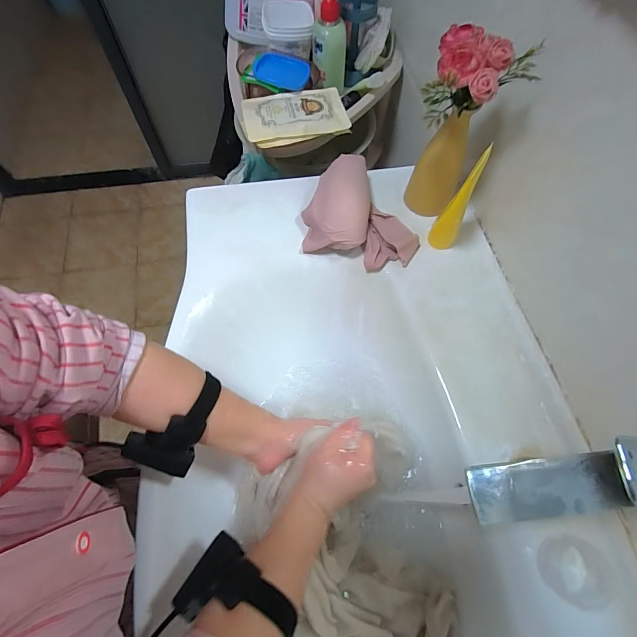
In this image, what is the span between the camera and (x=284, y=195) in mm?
563

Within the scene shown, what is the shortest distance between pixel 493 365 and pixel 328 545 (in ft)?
1.052

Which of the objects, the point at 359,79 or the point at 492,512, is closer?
the point at 492,512

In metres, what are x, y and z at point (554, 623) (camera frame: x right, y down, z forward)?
(0.249, 0.321, 0.368)

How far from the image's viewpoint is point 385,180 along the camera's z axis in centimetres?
58.1

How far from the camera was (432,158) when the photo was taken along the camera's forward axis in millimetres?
504

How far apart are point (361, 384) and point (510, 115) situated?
42.6 cm

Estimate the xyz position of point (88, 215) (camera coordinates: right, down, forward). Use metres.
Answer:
(-1.080, -0.484, 1.642)

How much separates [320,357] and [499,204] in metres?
0.346

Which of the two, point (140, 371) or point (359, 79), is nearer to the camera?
point (140, 371)

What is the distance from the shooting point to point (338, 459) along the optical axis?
1.217ft

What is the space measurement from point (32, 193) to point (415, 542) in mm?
2105

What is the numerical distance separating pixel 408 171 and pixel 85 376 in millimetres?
540

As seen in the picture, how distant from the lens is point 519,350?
1.513 ft

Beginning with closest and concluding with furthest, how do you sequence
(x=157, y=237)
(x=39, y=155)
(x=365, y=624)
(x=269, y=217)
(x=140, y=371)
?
(x=140, y=371) < (x=365, y=624) < (x=269, y=217) < (x=157, y=237) < (x=39, y=155)

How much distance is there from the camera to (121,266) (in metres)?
1.375

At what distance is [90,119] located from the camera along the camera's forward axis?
5.786ft

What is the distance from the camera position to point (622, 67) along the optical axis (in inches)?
12.41

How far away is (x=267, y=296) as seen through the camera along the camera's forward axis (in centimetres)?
52.5

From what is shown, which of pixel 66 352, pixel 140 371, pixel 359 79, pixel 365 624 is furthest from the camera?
pixel 359 79

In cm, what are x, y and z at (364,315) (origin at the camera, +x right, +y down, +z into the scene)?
(7.2, -0.4, 54.3)

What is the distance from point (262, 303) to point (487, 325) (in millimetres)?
322

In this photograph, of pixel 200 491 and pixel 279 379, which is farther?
pixel 279 379
